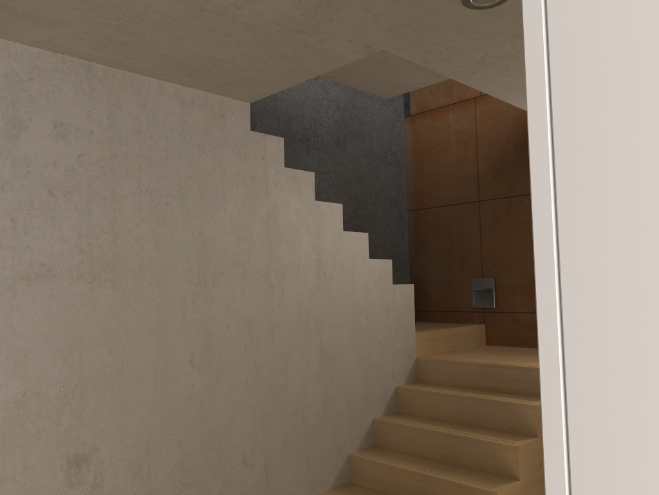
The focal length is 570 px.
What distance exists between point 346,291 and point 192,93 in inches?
61.8

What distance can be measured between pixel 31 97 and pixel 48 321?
38.1 inches

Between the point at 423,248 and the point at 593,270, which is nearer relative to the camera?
the point at 593,270

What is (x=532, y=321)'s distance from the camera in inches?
183

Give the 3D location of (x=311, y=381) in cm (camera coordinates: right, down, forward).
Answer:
(-11, 82, 349)

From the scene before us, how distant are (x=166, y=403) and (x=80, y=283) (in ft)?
2.37

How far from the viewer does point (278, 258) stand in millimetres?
3371

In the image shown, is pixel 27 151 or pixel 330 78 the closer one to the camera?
pixel 27 151

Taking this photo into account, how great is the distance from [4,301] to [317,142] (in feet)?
9.69

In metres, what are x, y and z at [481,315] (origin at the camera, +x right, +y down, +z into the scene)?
(1.32, 0.59, 4.98)

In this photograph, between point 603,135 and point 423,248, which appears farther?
point 423,248

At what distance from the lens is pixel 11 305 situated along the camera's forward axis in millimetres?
2353

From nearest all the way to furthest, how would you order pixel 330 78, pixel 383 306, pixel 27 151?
pixel 27 151
pixel 330 78
pixel 383 306

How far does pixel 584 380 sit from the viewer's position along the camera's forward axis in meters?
0.45

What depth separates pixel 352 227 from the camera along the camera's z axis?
198 inches

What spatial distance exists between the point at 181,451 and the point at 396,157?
3.56 metres

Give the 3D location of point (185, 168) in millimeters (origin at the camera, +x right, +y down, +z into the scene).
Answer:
(-748, -410, 2970)

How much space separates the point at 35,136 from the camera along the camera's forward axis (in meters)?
2.46

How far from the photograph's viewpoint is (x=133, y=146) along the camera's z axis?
278 cm

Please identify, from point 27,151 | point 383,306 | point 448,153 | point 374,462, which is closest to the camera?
point 27,151

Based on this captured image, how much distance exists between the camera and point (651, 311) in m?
0.42

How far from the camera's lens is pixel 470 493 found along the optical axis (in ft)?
9.97

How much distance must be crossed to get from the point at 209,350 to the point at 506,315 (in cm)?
280
